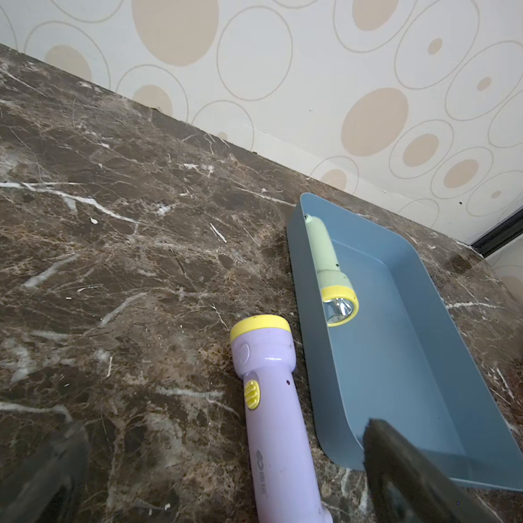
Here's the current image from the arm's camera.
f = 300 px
How far do I need to slide sideways to line up with the lilac flashlight seen at (293, 513)?
Right: 3.5 cm
up/down in my cam frame to face the lilac flashlight seen at (293, 513)
Down
To center the gripper on the pale green flashlight seen at (334, 284), go left or right?
Right
What is the depth gap between the gripper fingertips and the lilac flashlight seen at (293, 513), along the approach direction only?
About 2.4 cm
How far ahead of the fingertips, along the gripper's axis, is the pale green flashlight seen at (334, 284)?
About 17.4 cm
